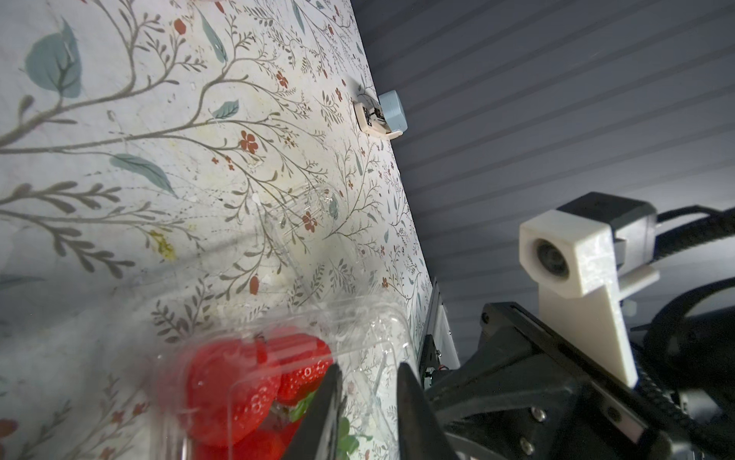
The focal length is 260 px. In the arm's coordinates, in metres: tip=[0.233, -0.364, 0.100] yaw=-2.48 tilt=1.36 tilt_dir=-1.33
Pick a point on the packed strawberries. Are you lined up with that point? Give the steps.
Packed strawberries: at (253, 383)
Going straight down, the gripper lands at: (275, 385)
Offset right in the image: about -0.011 m
Offset up in the image: about -0.001 m
Image right, in the arm's axes = (cos(yaw), sin(yaw)) = (cos(-2.48), sin(-2.48)) = (-0.789, -0.614)
Image up, in the arm's axes = (-sin(yaw), cos(yaw)) = (0.614, -0.789)
Move = offset right * image right + offset up * image up = -0.011 * (-0.789, -0.614) + (-0.001) * (0.614, -0.789) = (0.008, 0.008) m
New position = tip + move = (0.233, -0.364) + (0.008, 0.008) = (0.241, -0.356) m
Distance to move = sqrt(0.008^2 + 0.008^2) = 0.011 m
Lined up (within 0.02 m)? 0.011 < 0.02, so yes
